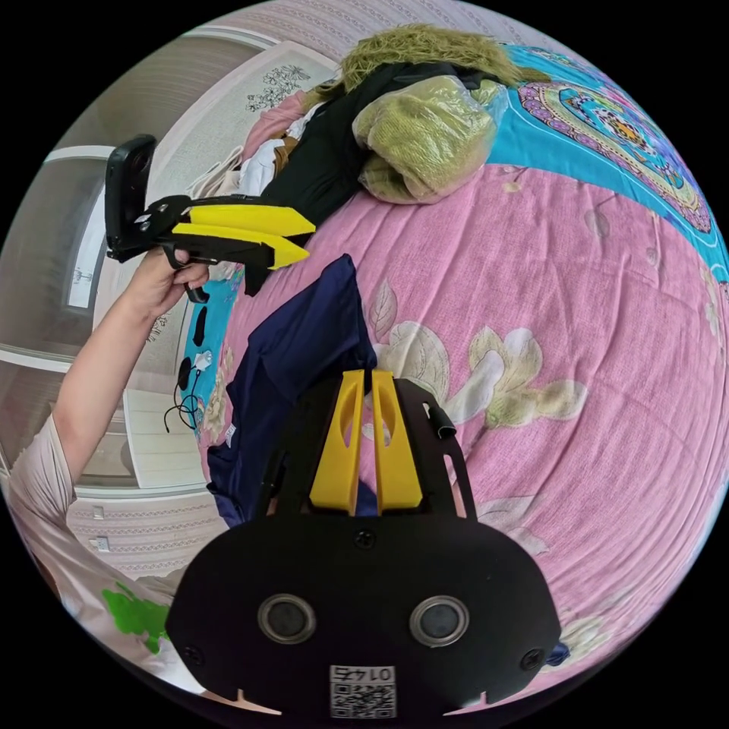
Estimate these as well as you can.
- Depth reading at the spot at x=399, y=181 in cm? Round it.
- 15 cm
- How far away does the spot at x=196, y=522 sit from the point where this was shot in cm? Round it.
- 106 cm
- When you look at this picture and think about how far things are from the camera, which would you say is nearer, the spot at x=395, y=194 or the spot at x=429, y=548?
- the spot at x=429, y=548
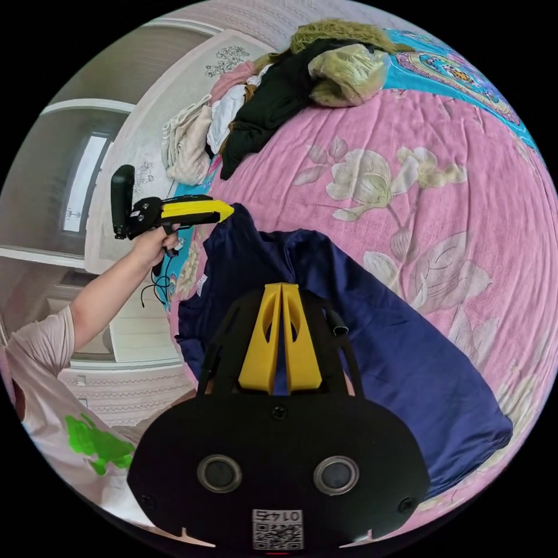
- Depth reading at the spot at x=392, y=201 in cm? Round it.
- 13 cm
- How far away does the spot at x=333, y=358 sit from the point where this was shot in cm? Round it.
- 7 cm
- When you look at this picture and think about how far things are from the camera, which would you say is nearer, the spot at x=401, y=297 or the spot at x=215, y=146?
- the spot at x=401, y=297
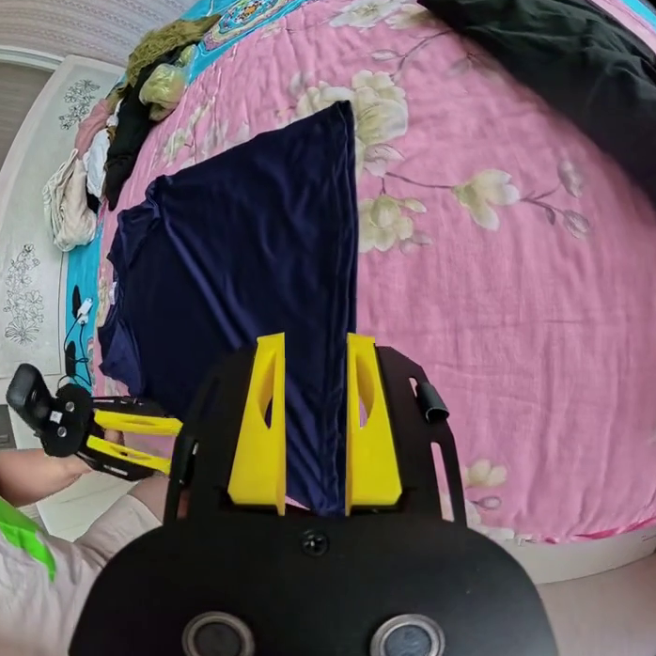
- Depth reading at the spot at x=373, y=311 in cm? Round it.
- 24 cm
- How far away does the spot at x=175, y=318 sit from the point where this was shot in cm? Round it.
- 38 cm
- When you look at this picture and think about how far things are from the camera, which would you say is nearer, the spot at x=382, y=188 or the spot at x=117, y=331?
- the spot at x=382, y=188
